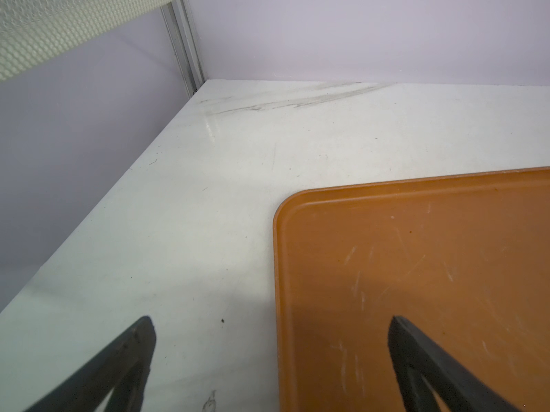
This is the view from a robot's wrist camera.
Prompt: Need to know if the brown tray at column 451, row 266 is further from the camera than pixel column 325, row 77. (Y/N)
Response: N.

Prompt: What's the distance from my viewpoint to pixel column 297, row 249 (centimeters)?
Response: 17.8 centimeters from the camera.

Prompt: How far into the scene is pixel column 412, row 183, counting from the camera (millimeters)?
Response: Roughly 206 millimeters.

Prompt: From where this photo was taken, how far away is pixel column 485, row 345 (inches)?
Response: 5.2 inches or so.

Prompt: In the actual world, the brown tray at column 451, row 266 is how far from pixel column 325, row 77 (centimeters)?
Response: Around 34.2 centimeters, point to point.

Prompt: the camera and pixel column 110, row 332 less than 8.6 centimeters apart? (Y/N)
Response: N.

